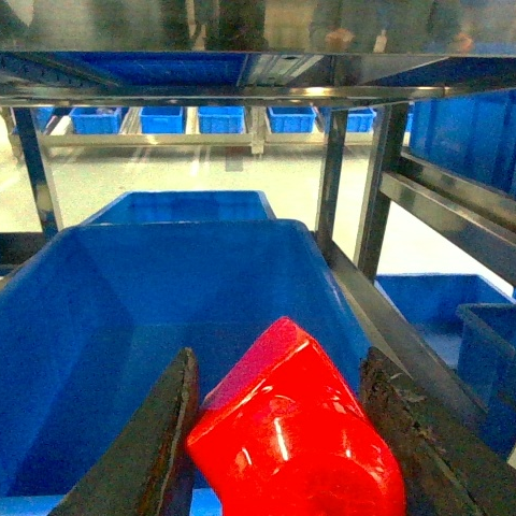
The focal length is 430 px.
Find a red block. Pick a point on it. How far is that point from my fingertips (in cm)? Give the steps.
Where the fingertips would meet: pixel (281, 363), depth ≈ 10.1 cm
Red block: pixel (295, 431), depth ≈ 7.2 cm
Ahead = object depth - fingertip depth = 7.2 - 10.1 = -2.9 cm
Right of the fingertips ≈ 0.0 cm
Down from the fingertips ≈ 0.5 cm
Distance = √(ahead² + right² + down²) = √((-2.9)² + 0.0² + 0.5²) = 2.9 cm
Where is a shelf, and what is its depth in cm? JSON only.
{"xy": [364, 215], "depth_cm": 100.4}
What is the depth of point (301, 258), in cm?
54.5
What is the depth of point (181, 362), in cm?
8.1
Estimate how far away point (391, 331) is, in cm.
62.3
